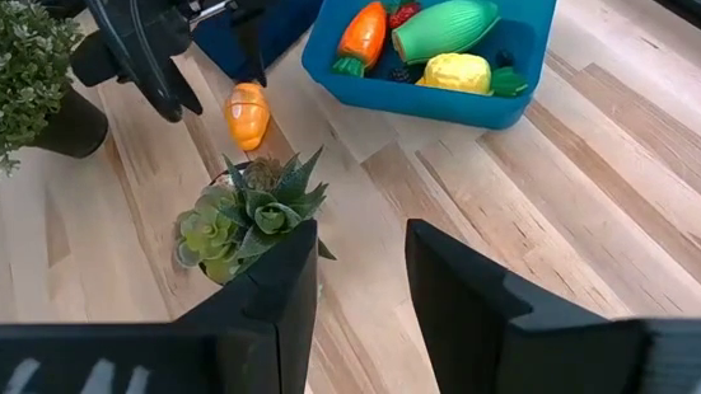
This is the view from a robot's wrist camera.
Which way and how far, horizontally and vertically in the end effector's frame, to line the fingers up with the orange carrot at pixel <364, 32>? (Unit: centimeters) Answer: 2.2 centimeters right / 3.8 centimeters up
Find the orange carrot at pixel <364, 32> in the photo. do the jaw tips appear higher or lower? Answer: lower
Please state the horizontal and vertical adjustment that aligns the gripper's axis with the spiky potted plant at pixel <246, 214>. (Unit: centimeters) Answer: 7.0 centimeters left / 8.0 centimeters down
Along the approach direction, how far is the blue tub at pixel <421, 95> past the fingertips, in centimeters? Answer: 22.6 centimeters
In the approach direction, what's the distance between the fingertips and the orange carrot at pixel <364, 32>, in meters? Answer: 0.305 meters
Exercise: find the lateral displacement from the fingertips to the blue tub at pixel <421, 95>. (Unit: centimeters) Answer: 6.2 centimeters right
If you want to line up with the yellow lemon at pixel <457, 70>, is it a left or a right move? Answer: right
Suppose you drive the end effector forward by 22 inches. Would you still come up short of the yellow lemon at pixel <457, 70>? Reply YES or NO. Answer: NO
